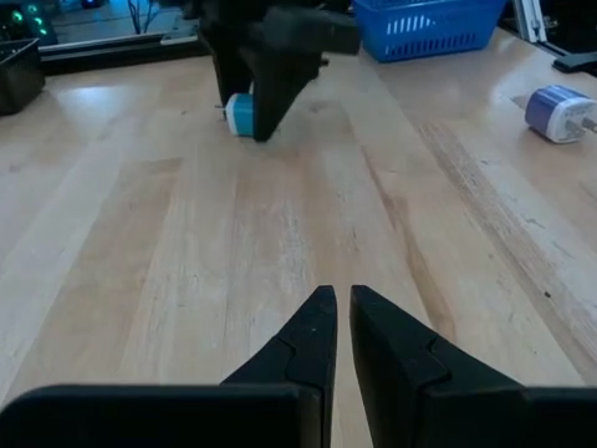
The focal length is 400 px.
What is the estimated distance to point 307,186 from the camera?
0.897 feet

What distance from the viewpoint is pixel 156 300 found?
0.674 ft

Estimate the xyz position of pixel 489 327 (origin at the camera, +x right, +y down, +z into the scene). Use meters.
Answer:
(0.082, 0.045, 0.172)

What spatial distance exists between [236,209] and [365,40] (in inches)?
12.98

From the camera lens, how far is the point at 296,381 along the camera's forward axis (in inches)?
2.32

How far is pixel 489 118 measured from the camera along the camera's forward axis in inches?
12.71

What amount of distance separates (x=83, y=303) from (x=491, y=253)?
0.700ft

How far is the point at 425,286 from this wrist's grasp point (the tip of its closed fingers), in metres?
0.099

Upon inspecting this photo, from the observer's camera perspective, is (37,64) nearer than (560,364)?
No

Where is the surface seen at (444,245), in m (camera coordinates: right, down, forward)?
(0.078, 0.012, 0.215)

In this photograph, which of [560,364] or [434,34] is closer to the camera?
[560,364]

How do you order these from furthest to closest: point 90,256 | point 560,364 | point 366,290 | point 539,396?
point 90,256 → point 560,364 → point 366,290 → point 539,396

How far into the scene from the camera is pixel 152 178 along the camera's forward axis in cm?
30.2

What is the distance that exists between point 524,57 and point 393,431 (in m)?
0.465

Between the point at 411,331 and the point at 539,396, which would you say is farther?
the point at 411,331

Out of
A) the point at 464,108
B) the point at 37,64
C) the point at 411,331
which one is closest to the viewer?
the point at 411,331

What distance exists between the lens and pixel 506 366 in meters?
0.157

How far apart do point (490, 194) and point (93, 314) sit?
0.234m

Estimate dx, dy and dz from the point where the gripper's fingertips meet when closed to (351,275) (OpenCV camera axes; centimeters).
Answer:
(1.6, 0.6, 9.6)

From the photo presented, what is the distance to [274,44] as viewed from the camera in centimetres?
23.7

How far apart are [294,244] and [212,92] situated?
0.888ft

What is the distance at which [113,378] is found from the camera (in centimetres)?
17.2

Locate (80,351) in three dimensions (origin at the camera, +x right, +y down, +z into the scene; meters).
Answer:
(-0.101, 0.059, 0.185)

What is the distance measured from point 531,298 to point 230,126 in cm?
25.4

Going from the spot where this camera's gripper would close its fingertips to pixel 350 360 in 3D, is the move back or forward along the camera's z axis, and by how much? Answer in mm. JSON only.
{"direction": "forward", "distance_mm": 58}

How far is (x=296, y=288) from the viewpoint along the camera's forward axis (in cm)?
20.2

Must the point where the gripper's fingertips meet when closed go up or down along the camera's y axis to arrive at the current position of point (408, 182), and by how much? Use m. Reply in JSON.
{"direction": "up", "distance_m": 0.048}
